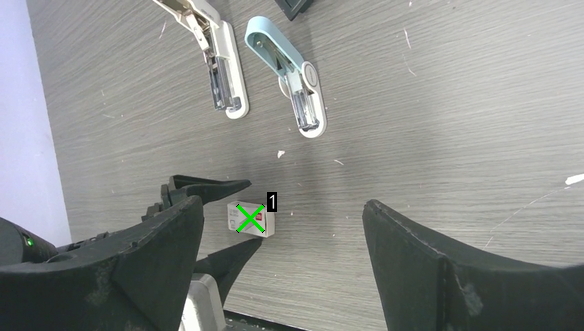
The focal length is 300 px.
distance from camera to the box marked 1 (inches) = 13
